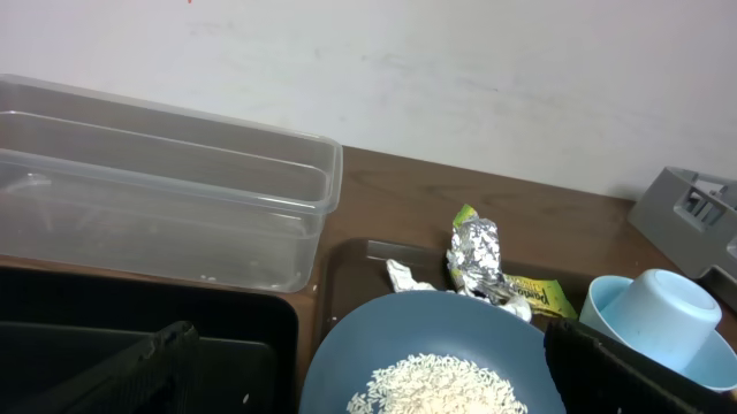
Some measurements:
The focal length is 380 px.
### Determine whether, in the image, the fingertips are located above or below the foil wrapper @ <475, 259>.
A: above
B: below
B

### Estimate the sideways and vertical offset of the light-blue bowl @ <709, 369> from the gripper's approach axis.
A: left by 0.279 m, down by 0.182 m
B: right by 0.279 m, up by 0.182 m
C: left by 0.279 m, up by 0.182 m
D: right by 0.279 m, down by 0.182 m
D

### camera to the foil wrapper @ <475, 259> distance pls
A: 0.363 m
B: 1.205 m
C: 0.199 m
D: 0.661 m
A

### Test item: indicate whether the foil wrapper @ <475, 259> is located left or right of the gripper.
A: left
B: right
B

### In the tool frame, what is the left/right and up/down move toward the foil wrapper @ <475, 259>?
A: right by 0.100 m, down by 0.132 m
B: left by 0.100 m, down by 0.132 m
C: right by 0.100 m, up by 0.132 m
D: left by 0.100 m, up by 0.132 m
A

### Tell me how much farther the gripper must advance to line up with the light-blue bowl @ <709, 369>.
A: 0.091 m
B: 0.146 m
B

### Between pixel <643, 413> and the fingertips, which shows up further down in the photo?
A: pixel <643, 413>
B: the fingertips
A

